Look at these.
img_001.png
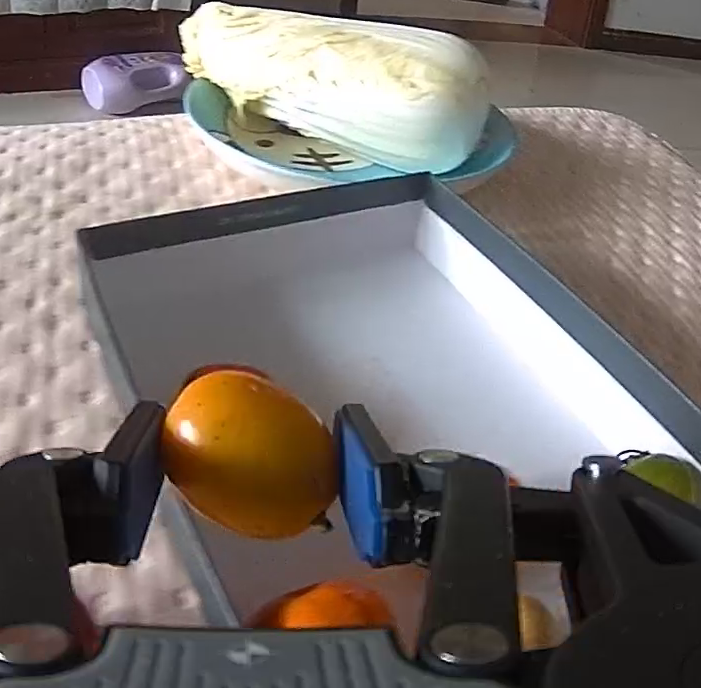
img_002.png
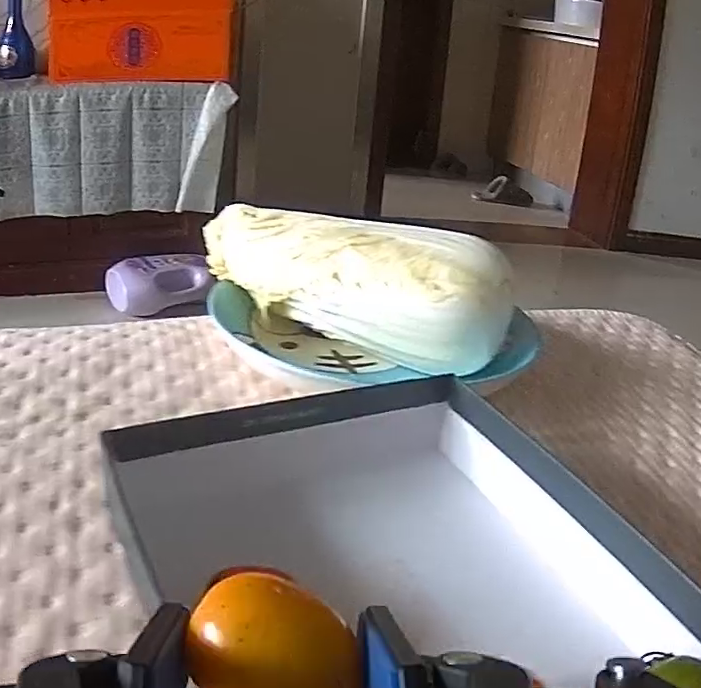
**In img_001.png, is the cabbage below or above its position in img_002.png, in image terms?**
above

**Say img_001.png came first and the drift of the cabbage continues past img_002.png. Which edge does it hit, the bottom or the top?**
the bottom

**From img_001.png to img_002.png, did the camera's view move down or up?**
up

